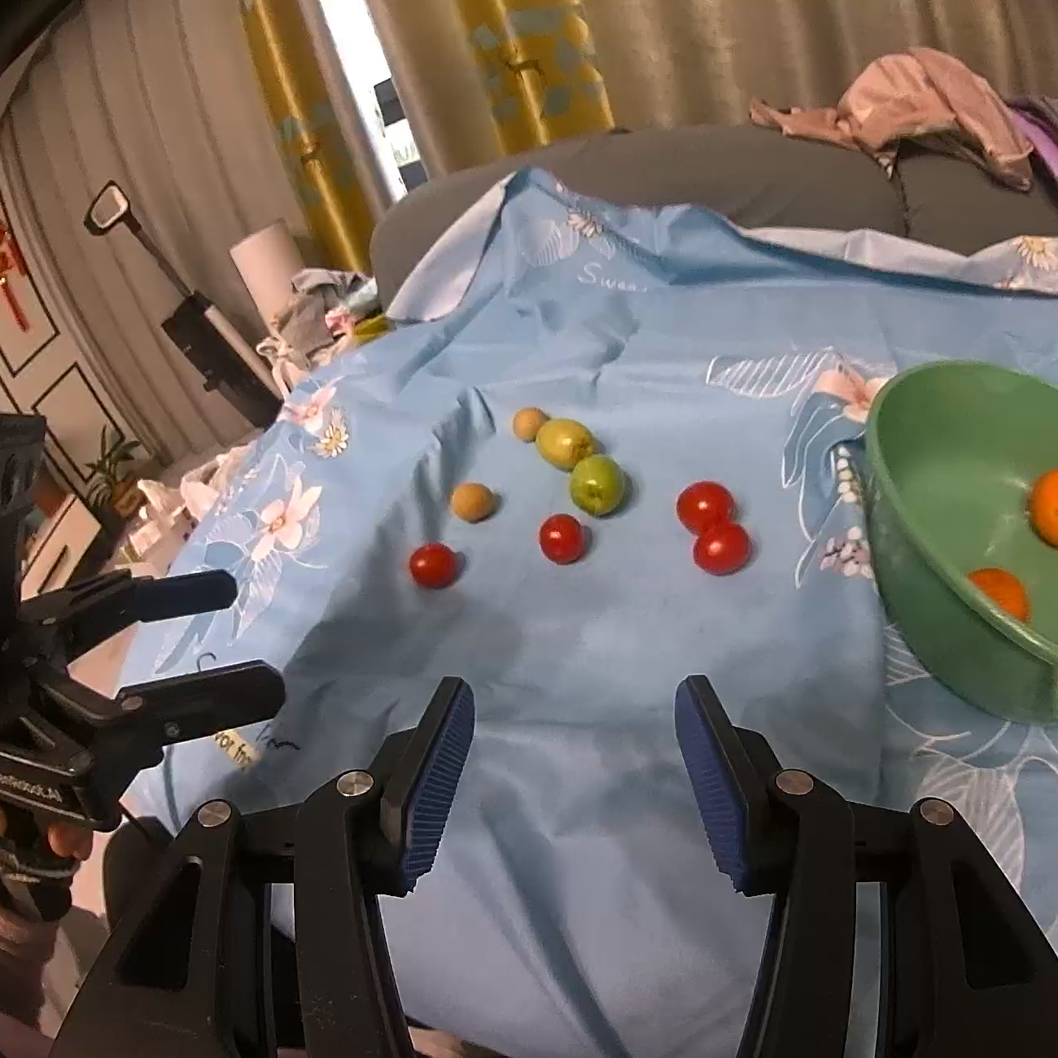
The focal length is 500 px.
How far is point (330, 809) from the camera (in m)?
0.066
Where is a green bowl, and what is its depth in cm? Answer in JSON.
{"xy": [958, 439], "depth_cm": 23.1}
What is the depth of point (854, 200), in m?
0.413
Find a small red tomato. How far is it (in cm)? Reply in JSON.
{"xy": [723, 545], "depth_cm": 24.3}
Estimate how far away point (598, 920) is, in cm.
15.4
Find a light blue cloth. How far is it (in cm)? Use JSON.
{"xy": [574, 920], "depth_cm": 15.6}
